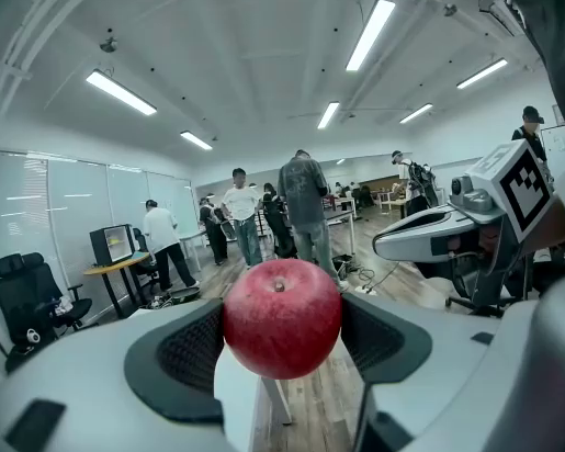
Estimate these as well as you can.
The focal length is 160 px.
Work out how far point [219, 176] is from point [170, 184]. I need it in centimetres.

153.9 cm

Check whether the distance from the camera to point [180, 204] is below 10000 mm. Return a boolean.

True

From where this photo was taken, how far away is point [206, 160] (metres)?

4.656 m

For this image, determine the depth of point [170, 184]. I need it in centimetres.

363.7 cm

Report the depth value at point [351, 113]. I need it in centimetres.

399.0 cm

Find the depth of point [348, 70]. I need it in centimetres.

241.1 cm

